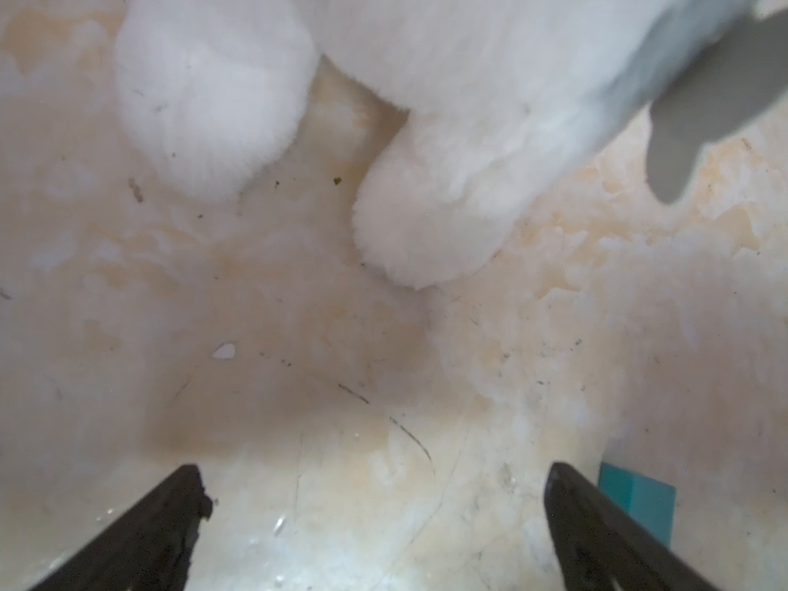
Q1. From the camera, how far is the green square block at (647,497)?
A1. The green square block at (647,497) sits 154 millimeters from the camera.

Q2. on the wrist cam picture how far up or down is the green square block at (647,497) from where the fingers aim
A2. Aligning the fingers with the green square block at (647,497), as seen in the wrist camera, takes a vertical move of 60 millimeters down.

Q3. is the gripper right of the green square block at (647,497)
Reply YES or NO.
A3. NO

